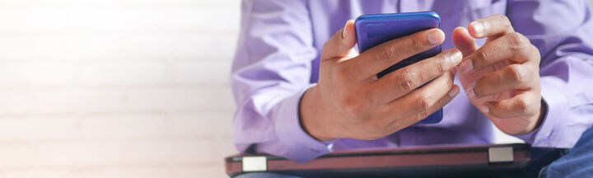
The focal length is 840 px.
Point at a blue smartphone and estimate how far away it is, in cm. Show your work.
Position in the image: (394, 30)
Endpoints: (376, 14), (442, 114)
Apparent size = √((442 - 376)² + (114 - 14)²) = 120 px
True size ≈ 15.5 cm
Distance = focal length × true size / apparent size = 840 × 15.5 / 120 = 108.5 cm
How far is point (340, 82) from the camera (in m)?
1.156
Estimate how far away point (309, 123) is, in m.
1.323
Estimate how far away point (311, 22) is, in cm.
160.8
